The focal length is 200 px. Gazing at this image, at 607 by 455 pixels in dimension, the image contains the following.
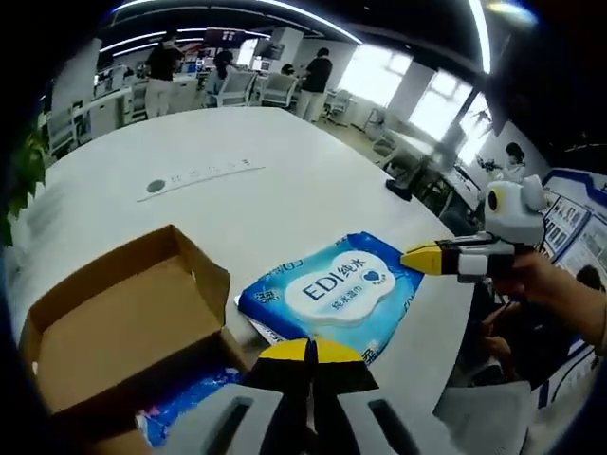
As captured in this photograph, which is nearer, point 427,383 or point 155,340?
point 155,340

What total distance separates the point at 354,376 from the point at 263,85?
10.326ft

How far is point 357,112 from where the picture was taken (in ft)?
12.178

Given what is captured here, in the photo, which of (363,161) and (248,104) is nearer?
(363,161)

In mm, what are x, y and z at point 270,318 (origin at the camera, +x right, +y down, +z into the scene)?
(-31, 51, 136)

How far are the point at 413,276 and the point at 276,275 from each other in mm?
141

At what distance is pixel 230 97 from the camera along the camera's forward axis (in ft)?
5.595

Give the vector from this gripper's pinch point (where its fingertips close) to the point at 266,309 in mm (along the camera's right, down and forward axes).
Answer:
(-32, -5, 14)

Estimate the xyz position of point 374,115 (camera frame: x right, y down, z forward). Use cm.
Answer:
(133.3, -289.0, 353.3)

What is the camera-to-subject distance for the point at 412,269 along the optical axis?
0.200m

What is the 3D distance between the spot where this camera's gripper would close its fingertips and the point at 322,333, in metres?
0.013

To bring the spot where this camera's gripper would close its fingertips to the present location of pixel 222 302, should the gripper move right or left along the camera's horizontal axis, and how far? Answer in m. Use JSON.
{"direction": "left", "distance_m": 0.058}

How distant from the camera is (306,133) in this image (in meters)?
0.686

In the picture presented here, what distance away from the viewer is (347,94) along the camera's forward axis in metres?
3.296

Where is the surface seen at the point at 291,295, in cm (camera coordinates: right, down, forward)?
(-1.7, 3.8, 15.6)

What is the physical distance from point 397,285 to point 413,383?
0.172 meters

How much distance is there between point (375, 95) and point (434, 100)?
134.1cm

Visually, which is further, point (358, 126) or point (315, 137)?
point (358, 126)

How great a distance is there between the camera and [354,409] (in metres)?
0.045

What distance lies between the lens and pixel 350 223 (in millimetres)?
389

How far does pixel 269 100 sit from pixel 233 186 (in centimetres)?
287.1

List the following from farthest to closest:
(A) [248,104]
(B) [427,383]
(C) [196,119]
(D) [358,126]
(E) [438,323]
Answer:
(D) [358,126] → (A) [248,104] → (C) [196,119] → (E) [438,323] → (B) [427,383]

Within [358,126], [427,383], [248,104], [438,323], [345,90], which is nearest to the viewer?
[427,383]

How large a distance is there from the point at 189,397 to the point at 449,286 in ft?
1.625

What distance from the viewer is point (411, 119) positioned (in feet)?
10.357

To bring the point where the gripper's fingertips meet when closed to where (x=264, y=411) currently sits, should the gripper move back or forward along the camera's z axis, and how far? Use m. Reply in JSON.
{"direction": "back", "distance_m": 0.082}

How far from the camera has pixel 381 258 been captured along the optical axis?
206 mm
